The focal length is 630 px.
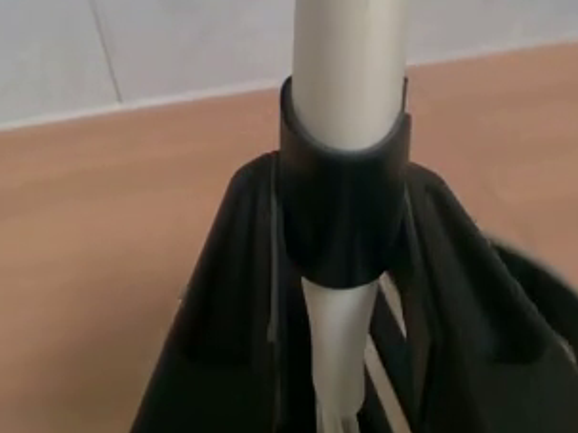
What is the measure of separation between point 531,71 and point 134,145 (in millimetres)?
427

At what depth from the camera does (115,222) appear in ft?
1.712

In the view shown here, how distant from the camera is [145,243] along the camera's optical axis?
503 mm

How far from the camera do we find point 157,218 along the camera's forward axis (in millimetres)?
524

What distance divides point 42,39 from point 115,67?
2.96 inches

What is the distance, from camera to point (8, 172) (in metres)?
0.569

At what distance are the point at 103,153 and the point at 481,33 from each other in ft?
1.438

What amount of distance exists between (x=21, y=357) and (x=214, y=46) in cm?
37.2

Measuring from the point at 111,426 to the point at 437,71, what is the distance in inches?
18.73

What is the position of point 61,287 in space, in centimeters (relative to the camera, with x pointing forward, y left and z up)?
(46.9, 17.2, -5.3)

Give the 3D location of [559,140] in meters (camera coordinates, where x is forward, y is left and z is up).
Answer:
(0.583, -0.256, 0.072)

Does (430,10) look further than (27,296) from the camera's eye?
Yes

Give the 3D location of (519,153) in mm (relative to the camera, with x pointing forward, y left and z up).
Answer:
(570, -213, 58)

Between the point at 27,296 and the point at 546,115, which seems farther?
the point at 546,115

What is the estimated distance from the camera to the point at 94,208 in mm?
534

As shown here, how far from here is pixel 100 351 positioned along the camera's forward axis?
426 millimetres

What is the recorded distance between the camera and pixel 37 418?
0.389 meters

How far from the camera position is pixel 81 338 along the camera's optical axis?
434 mm

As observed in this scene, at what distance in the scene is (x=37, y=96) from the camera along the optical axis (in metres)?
0.646

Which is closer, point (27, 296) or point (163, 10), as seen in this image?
point (27, 296)

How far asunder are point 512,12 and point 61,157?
0.519 m
